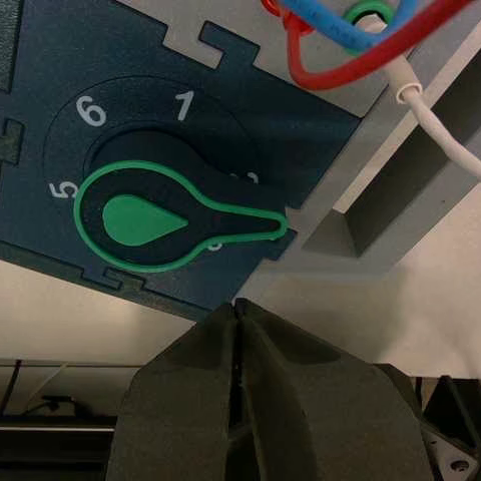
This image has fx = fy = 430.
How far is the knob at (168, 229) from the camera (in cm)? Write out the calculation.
Actual size ≈ 4.0 cm
Opposite edges: (144, 272), (206, 164)
Apparent size = sqrt((206 - 144)^2 + (272 - 164)^2) = 125 px
Depth = focal length * actual size / apparent size = 430 * 4.0 / 125 = 13.8 cm
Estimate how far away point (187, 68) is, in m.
0.119
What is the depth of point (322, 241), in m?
0.164
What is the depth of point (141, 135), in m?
0.129
